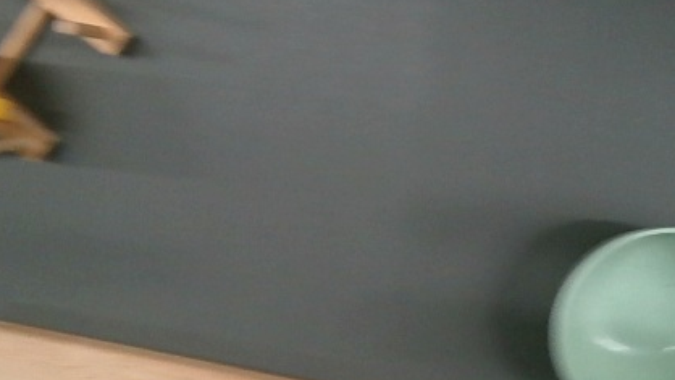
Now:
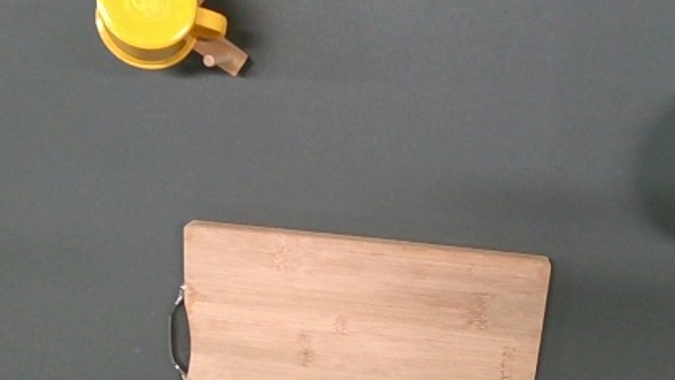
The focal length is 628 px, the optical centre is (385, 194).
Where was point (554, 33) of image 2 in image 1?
[401, 142]
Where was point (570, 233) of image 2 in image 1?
[415, 373]
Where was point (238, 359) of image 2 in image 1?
out of view
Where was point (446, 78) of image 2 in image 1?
[276, 184]
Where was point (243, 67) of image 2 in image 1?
[50, 150]
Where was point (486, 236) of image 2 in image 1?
[318, 368]
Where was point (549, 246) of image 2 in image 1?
out of view
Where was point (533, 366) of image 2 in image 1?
out of view
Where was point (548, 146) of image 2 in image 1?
[391, 271]
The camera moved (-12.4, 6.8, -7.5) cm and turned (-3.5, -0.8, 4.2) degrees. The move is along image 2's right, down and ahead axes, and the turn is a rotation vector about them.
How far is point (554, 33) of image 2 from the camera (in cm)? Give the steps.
Same point in image 1: (401, 142)
Lens distortion: small
Corrected for the turn = (401, 142) rotated by (3.5, 0.8, -4.2) degrees = (405, 102)
Disparity in x = 405 - 554 = -149 px
Pixels from centre = 405 - 385 = 20 px
Depth = (focal length * move right - pixels from centre * move ahead) / disparity = (628 * (-12.4) - 20 * (-7.5)) / (-149) = (-7787.2 - (-150)) / (-149) = -7637.2 / (-149) = 51.3 cm
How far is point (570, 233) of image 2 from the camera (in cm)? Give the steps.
Same point in image 1: (415, 373)
Lens distortion: small
Corrected for the turn = (415, 373) rotated by (3.5, 0.8, -4.2) degrees = (435, 329)
Disparity in x = 435 - 570 = -135 px
Pixels from centre = 435 - 385 = 50 px
Depth = (focal length * move right - pixels from centre * move ahead) / disparity = (628 * (-12.4) - 50 * (-7.5)) / (-135) = (-7787.2 - (-375)) / (-135) = -7412.2 / (-135) = 54.9 cm
